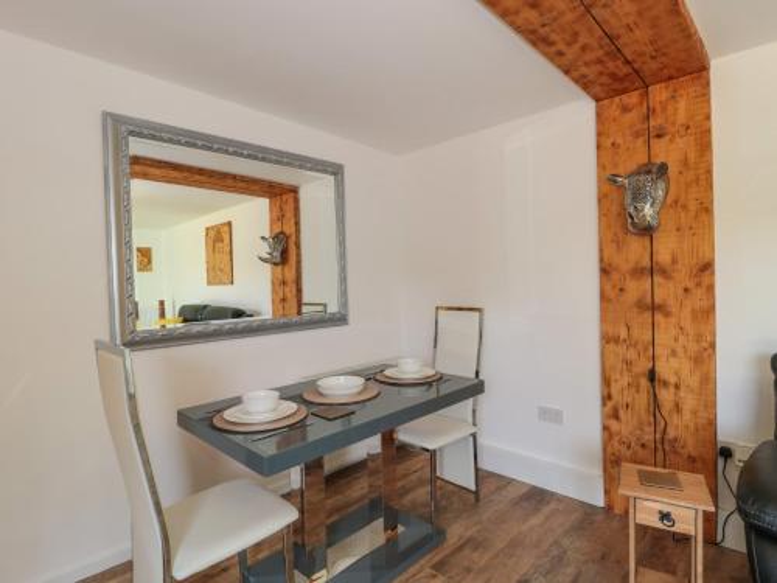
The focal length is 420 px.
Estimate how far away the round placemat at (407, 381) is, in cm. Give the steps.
Endpoints: (373, 378), (441, 378)
Physical span ≈ 33.4 cm
Apparent span = 441 - 373 = 68 px
Distance = focal length × physical span / apparent span = 420 × 33.4 / 68 = 206.3 cm
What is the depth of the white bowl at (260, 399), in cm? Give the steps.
Endpoints: (241, 403), (279, 399)
Physical span ≈ 14.5 cm
Apparent span = √((279 - 241)² + (403 - 399)²) = 38 px
Distance = focal length × physical span / apparent span = 420 × 14.5 / 38 = 160.3 cm
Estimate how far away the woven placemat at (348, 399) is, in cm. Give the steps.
Endpoints: (301, 397), (380, 390)
Physical span ≈ 34.0 cm
Apparent span = √((380 - 301)² + (397 - 390)²) = 79 px
Distance = focal length × physical span / apparent span = 420 × 34.0 / 79 = 180.8 cm
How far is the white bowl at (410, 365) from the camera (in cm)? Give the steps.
Endpoints: (397, 365), (424, 365)
Physical span ≈ 13.7 cm
Apparent span = 424 - 397 = 27 px
Distance = focal length × physical span / apparent span = 420 × 13.7 / 27 = 213.1 cm
